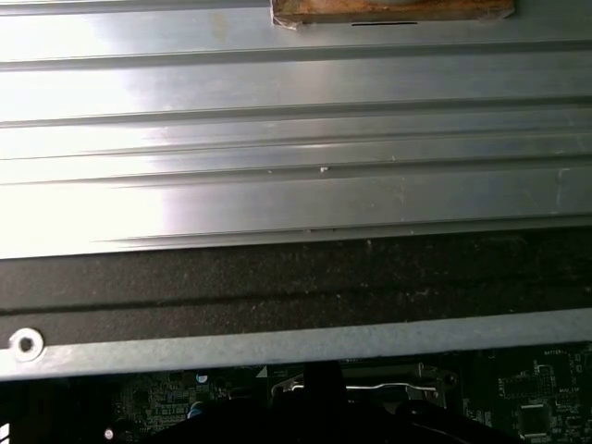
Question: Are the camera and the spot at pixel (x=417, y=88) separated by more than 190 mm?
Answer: yes

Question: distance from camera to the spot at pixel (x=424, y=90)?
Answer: 244 mm

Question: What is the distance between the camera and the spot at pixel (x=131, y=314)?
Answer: 56 mm

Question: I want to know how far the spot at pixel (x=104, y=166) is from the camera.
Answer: 235 mm

